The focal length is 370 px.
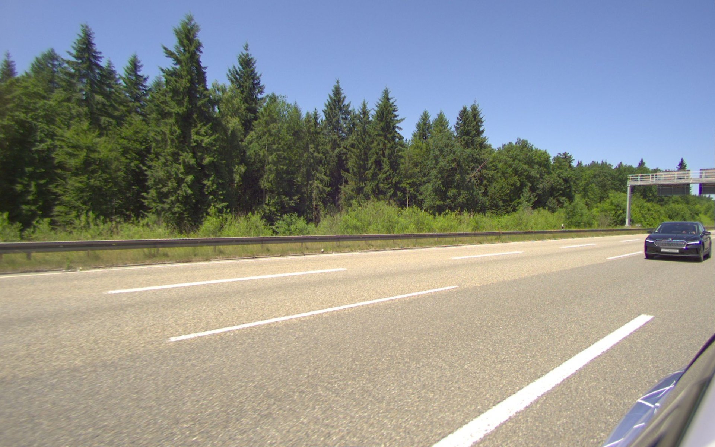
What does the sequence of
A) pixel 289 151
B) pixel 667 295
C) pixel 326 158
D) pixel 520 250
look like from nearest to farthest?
1. pixel 667 295
2. pixel 520 250
3. pixel 289 151
4. pixel 326 158

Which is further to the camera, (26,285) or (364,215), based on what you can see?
(364,215)

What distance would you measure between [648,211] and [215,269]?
87294 millimetres

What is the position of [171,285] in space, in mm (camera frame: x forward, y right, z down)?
(8232, -4029, 1414)

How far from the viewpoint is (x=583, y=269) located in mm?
12085

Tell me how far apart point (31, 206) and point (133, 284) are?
4309cm

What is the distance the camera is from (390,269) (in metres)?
11.4

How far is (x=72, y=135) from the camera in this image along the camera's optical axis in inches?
1497

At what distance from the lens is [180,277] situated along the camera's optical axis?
9461 mm

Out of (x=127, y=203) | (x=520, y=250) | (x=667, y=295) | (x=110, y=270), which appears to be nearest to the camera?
(x=667, y=295)

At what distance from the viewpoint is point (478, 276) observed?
1018cm

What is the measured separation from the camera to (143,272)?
34.3ft

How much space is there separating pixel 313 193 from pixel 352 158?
8.43 m

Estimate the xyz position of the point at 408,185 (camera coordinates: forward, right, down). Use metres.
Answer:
(79.31, 11.98, -6.91)

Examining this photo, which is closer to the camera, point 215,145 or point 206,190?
point 206,190

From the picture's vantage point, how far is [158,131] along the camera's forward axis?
137 feet

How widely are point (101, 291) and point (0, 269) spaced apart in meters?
4.95

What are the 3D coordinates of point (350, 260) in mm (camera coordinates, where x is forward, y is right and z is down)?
(13962, -81, 1491)

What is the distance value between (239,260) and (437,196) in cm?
5706

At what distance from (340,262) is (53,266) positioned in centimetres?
852

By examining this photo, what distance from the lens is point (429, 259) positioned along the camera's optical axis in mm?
14704

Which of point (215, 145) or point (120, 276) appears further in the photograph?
point (215, 145)

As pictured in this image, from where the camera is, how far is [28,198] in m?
38.8
